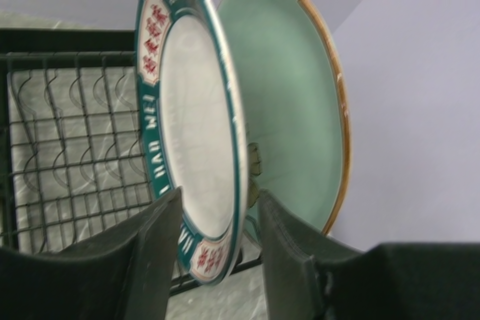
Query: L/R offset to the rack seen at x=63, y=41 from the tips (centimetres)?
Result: From here, 26.1 cm to the left.
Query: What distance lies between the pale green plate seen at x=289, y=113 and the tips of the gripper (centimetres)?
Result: It's 6.9 cm.
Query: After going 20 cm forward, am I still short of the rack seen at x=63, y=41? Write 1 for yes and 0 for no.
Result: 1
